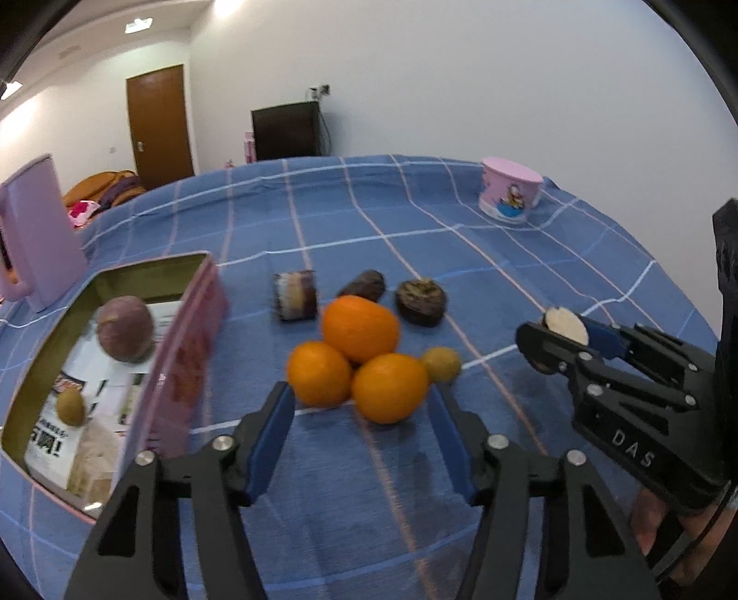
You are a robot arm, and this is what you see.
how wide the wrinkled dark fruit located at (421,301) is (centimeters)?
3.7cm.
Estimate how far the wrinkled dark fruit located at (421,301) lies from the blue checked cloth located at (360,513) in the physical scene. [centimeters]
14.0cm.
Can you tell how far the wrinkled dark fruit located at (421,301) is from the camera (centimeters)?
19.4cm.
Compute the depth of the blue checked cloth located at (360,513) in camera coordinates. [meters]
0.106m.
